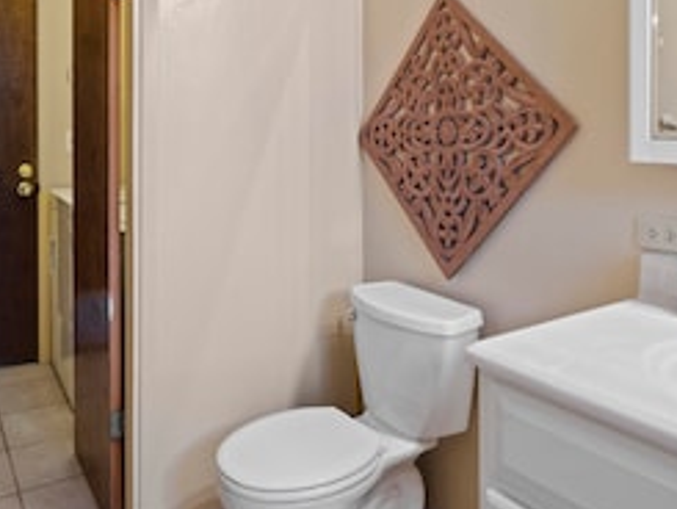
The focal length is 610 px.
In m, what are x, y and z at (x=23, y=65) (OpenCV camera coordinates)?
(-1.60, -0.97, 2.89)

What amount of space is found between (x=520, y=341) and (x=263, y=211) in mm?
1036

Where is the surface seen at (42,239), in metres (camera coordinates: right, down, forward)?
(-1.55, -0.11, 3.15)

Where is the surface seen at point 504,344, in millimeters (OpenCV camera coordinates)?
(278, 135, 1119)

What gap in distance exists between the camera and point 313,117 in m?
1.98

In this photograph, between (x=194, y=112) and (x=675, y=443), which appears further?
(x=194, y=112)

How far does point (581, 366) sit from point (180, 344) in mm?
1207

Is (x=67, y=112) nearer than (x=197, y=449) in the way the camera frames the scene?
No

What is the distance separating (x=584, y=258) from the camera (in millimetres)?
1493

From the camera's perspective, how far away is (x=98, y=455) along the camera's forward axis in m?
2.07

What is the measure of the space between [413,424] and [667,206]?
84 centimetres

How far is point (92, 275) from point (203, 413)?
578 mm

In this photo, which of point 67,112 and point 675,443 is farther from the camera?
point 67,112

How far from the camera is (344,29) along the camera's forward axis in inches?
78.5

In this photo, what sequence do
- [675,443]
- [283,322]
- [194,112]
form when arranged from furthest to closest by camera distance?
[283,322] → [194,112] → [675,443]

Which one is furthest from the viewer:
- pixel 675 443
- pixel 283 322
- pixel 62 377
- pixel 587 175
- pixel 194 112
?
pixel 62 377

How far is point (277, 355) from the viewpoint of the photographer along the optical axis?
81.7 inches

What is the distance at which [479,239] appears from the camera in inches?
67.4

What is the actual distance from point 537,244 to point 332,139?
2.56ft

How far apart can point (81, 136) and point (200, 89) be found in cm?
60

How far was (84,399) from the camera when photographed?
2213 millimetres

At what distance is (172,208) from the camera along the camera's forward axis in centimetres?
178

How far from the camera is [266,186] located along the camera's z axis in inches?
76.4
